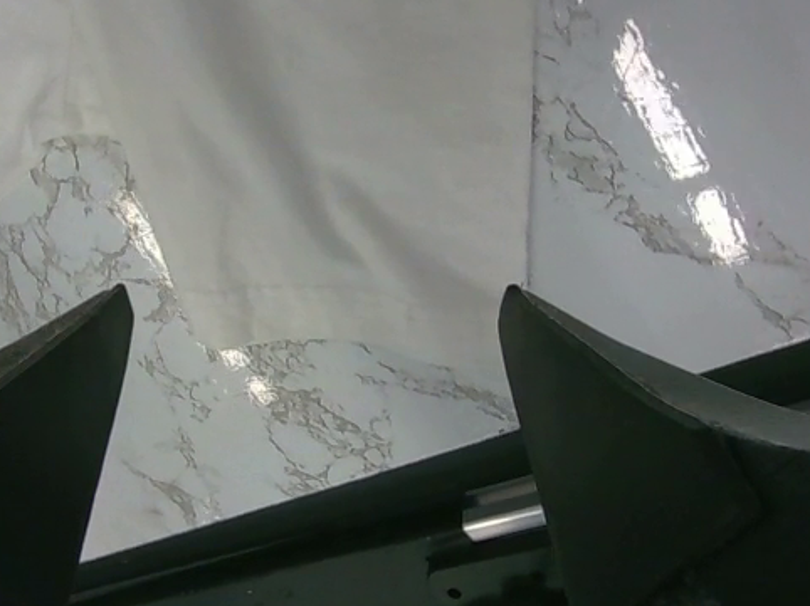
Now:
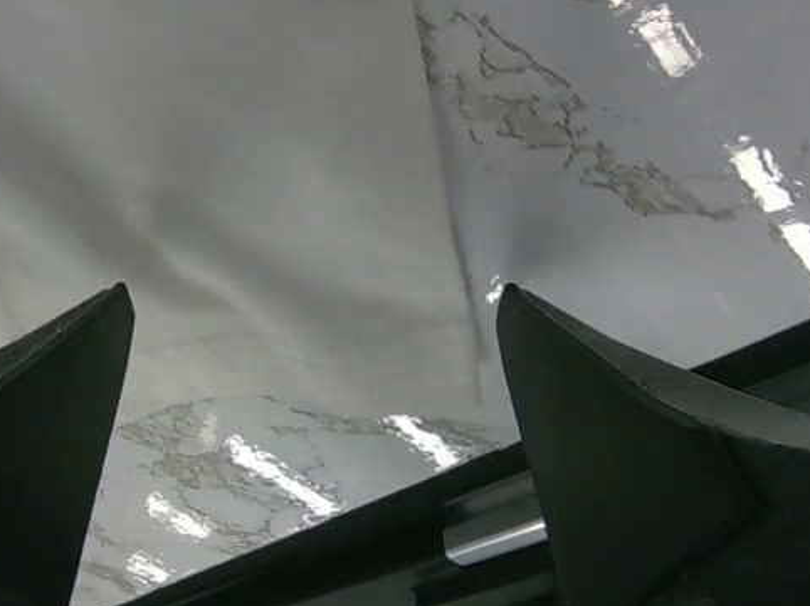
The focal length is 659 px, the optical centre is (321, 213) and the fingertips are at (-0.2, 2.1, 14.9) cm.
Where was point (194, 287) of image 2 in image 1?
[342, 242]
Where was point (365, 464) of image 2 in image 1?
[418, 423]
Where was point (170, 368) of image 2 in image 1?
[306, 306]
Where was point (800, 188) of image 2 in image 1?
[757, 252]
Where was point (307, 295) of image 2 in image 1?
[418, 265]
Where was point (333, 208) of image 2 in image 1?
[451, 205]
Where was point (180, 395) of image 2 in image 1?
[306, 331]
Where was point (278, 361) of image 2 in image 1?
[384, 315]
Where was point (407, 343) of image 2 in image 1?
[479, 316]
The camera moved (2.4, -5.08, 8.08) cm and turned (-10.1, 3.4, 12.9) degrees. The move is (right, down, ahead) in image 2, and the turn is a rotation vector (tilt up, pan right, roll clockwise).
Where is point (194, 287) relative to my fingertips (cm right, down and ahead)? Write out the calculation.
Same point in image 1: (342, 242)
Lens distortion: small
Without the rotation = (342, 242) rotated by (10.1, -3.4, -12.9) degrees = (296, 125)
Disparity in y = 125 − 287 = -162 px
Pixels from centre = 125 − 213 = -88 px
Depth = (focal length × move down − pixels from centre × move ahead) / disparity = (659 × (-5.08) − (-88) × 8.08) / (-162) = (-3347.72 − (-711.04)) / (-162) = -2636.68 / (-162) = 16.3 cm
Right of the camera = (x − centre x) × depth / focal length = (194 − 321) × 16.3 / 659 = -3.1 cm
Down from the camera = (y − centre y) × depth / focal length = (287 − 213) × 16.3 / 659 = 1.8 cm
From the fingertips = (right, down, depth) − fingertips = (-3.1, 1.8, 16.3) − (-0.2, 2.1, 14.9) = (-2.9, -0.3, 1.4) cm
Is that point where the fingertips would close? maybe
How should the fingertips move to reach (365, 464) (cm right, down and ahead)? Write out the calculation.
Same point in image 1: (418, 423)
Lens distortion: small
Without the rotation = (418, 423) rotated by (10.1, -3.4, -12.9) degrees = (405, 279)
Disparity in y = 279 − 464 = -185 px
Pixels from centre = 279 − 213 = 66 px
Depth = (focal length × move down − pixels from centre × move ahead) / disparity = (659 × (-5.08) − 66 × 8.08) / (-185) = (-3347.72 − 533.28) / (-185) = -3881 / (-185) = 21.0 cm
Right of the camera = (x − centre x) × depth / focal length = (365 − 321) × 21.0 / 659 = 1.4 cm
Down from the camera = (y − centre y) × depth / focal length = (464 − 213) × 21.0 / 659 = 8.0 cm
From the fingertips = (right, down, depth) − fingertips = (1.4, 8.0, 21.0) − (-0.2, 2.1, 14.9) = (1.6, 5.9, 6.1) cm
Is that point where the fingertips would close? no
